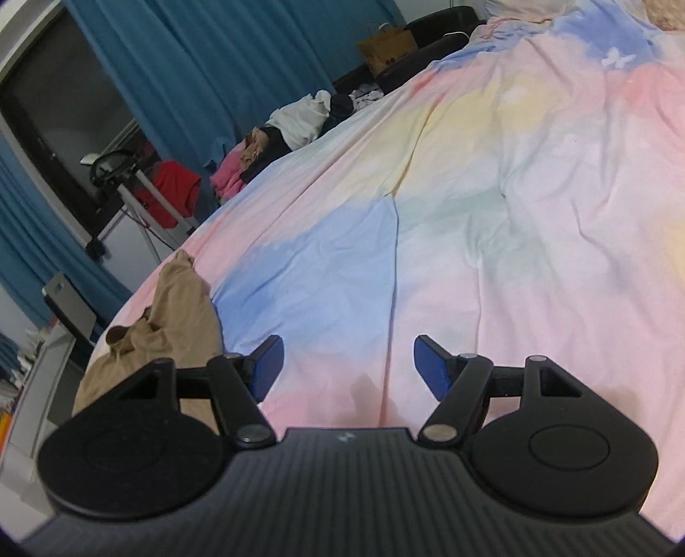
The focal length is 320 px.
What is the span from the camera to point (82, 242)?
140.8cm

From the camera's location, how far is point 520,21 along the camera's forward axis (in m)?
0.662

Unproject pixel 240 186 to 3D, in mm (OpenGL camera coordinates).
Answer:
(-483, 371, -1347)

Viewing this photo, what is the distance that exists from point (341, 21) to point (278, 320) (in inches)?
72.67

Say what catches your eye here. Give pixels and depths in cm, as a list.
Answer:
- cardboard box (388,49): 136.2 cm

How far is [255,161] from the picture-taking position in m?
1.251

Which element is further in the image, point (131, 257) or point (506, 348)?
point (131, 257)

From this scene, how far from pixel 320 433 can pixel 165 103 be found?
177.9 cm

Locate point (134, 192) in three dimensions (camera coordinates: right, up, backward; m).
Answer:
(-0.961, 0.344, -1.172)

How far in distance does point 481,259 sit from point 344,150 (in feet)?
1.363

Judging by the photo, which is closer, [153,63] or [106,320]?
[153,63]

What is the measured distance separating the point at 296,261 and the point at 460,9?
61.16 inches

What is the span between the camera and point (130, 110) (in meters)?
1.201

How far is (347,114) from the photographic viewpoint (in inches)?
48.91

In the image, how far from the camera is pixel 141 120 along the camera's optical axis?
1.250 meters

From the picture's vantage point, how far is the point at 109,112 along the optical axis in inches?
51.20

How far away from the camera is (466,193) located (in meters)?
0.308

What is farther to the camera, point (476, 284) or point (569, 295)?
point (476, 284)
